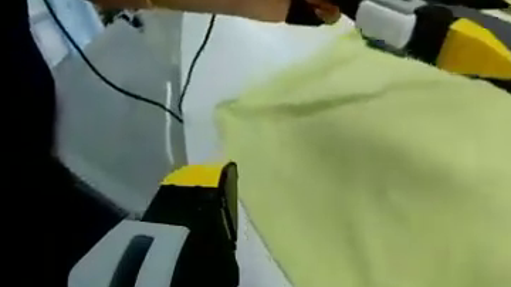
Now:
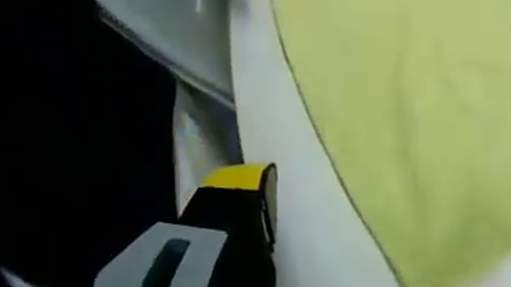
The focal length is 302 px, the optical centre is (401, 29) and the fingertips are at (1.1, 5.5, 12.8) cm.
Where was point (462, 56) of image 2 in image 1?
[403, 181]
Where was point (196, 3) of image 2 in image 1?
[160, 163]
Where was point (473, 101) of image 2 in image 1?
[421, 223]
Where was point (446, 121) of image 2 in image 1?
[399, 248]
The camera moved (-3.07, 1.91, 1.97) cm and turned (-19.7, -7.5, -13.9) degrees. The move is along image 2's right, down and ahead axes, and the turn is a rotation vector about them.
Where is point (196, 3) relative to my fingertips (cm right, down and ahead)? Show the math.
Same point in image 1: (160, 163)
Lens distortion: too large to triangulate
Depth ≈ 24.3 cm
Right of the camera ≈ -19.9 cm
Down from the camera ≈ -2.5 cm
From the fingertips = (right, down, depth) - fingertips = (-19.9, -2.5, 24.3) - (1.1, 5.5, 12.8) = (-21.0, -8.0, 11.5) cm
Between the fingers? no
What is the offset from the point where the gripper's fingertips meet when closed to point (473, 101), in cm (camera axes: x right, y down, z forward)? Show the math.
Same point in image 1: (421, 223)
Lens distortion: too large to triangulate
Depth ≈ 17.9 cm
Right of the camera ≈ 4.4 cm
Down from the camera ≈ 4.4 cm
From the fingertips = (right, down, depth) - fingertips = (4.4, 4.4, 17.9) - (1.1, 5.5, 12.8) = (3.3, -1.1, 5.1) cm
Between the fingers? no
